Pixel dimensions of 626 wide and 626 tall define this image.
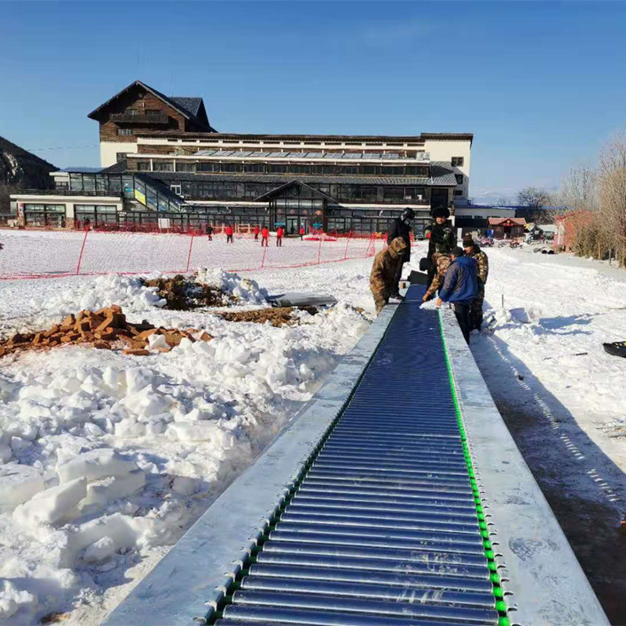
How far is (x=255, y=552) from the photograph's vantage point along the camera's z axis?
2.50 meters

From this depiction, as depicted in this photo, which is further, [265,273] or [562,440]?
[265,273]

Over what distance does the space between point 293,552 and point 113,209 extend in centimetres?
6050

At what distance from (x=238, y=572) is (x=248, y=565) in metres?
0.08

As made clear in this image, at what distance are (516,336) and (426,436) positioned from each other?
6.31m

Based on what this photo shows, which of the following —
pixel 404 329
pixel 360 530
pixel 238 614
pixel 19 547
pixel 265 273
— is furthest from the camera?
pixel 265 273

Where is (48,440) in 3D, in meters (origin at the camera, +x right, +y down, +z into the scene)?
(-2.09, 1.01, 4.55)

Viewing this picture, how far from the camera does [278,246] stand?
127 feet

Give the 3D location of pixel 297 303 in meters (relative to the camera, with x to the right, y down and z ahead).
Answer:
(-0.34, -0.22, 12.70)

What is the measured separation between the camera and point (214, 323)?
407 inches

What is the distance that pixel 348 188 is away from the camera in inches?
2419

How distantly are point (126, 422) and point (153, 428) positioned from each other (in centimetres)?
26

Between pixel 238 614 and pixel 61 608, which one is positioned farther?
pixel 61 608

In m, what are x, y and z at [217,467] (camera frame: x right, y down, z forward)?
(-0.73, 1.18, 4.41)

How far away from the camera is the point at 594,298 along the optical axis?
52.0 ft

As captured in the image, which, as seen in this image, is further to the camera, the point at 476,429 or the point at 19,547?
the point at 476,429

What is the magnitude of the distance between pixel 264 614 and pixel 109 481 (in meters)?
2.00

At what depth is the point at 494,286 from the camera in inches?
719

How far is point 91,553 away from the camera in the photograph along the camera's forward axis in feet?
10.4

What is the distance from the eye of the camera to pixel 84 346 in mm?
7941

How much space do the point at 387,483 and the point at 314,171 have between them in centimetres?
6444

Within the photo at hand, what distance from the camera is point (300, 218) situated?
5675cm

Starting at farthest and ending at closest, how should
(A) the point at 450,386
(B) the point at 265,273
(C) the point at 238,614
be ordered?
(B) the point at 265,273
(A) the point at 450,386
(C) the point at 238,614
